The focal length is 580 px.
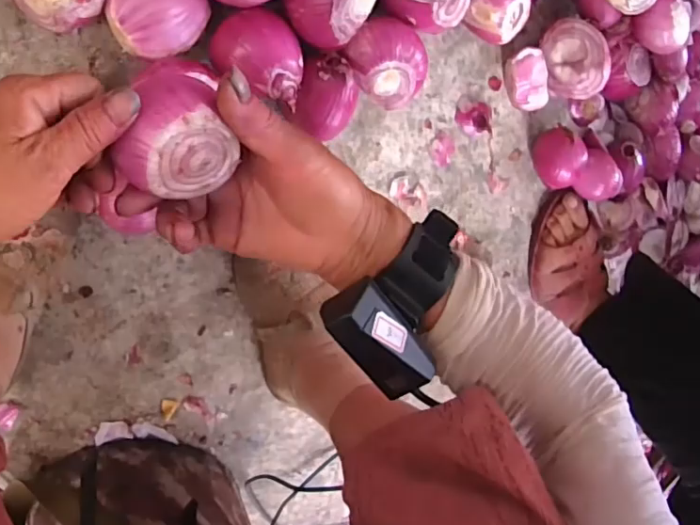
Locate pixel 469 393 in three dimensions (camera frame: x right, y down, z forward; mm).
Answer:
(75, 77, 337)

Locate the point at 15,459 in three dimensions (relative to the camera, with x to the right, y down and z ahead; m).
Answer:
(-0.338, 0.226, 0.521)

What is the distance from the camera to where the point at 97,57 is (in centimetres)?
40.0

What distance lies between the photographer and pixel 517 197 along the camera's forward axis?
25.54 inches

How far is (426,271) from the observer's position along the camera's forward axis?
32.1 centimetres

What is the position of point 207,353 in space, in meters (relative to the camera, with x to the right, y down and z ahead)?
(-0.136, 0.091, 0.553)

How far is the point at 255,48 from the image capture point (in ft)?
1.303

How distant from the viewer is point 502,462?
28.9 cm

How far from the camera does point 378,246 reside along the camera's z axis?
0.321 meters

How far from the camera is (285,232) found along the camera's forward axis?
32.0 cm

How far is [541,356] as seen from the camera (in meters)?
0.327

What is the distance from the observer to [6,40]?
0.364m
